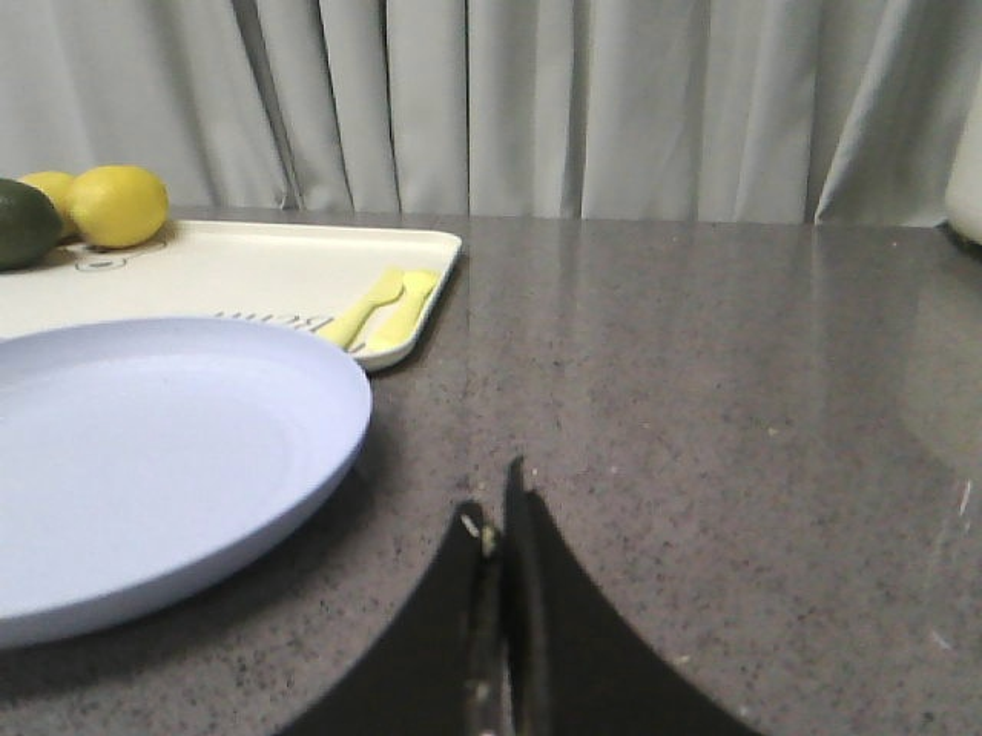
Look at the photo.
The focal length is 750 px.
Moving straight along its axis, the tool tip reaches the level of the plate near (169, 445) after 204 mm.
The lateral offset of the plate near (169, 445) from the gripper fingertips is 146 mm left.
